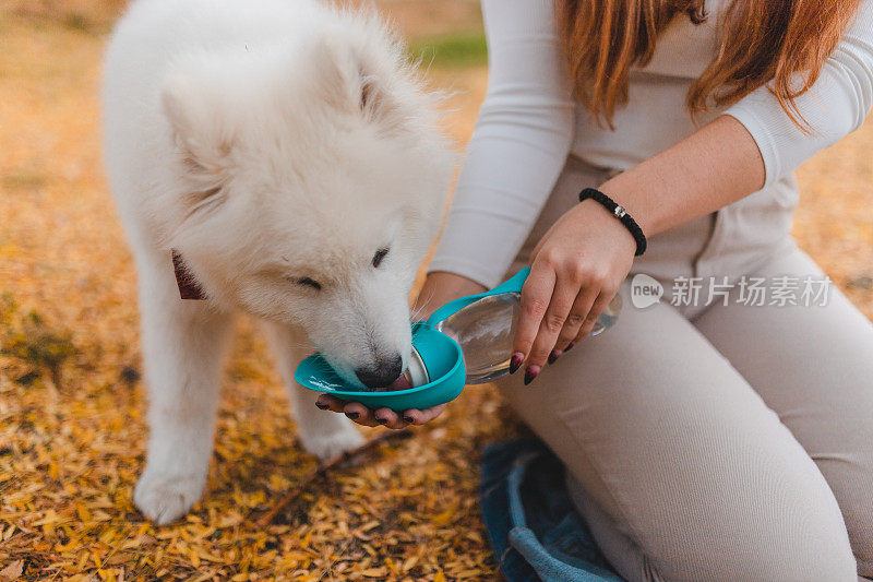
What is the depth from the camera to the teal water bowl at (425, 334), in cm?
75.7
